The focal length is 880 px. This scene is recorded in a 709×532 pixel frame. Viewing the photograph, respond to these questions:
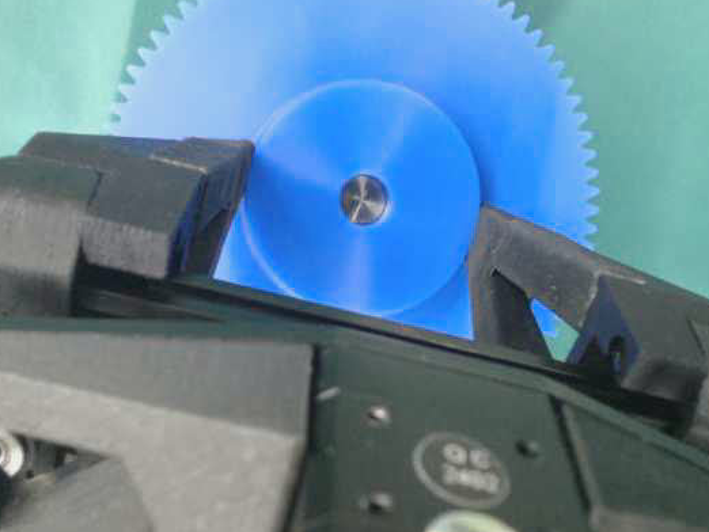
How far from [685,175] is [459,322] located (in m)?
0.142

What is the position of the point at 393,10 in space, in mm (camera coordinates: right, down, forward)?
(8, -50, 175)

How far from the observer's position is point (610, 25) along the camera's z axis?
28.6 centimetres

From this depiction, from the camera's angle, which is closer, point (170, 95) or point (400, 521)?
point (400, 521)

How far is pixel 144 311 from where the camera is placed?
0.408ft

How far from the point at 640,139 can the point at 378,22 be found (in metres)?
0.146

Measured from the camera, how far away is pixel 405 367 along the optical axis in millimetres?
99

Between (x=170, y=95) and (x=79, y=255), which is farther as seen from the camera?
(x=170, y=95)

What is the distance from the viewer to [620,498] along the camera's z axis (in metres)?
0.089

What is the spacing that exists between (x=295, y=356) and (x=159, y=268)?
0.030 meters

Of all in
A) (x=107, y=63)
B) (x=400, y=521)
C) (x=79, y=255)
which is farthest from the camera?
(x=107, y=63)

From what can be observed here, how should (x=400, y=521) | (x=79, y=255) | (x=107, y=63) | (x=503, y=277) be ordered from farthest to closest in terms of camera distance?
1. (x=107, y=63)
2. (x=503, y=277)
3. (x=79, y=255)
4. (x=400, y=521)

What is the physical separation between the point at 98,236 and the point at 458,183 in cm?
8.3

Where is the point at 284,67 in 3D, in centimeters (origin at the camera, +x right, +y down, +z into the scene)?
(-1.4, -3.9, 17.5)

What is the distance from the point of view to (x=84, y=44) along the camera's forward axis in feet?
0.888

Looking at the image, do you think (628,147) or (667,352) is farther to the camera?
(628,147)

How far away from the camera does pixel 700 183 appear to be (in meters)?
0.292

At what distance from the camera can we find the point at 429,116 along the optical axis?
176 millimetres

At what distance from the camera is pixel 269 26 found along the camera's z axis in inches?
6.83

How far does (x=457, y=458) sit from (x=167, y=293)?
58mm

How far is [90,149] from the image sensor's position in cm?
13.6

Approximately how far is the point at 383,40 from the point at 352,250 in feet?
0.139

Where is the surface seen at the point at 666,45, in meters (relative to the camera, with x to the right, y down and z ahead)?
(0.102, -0.072, 0.288)
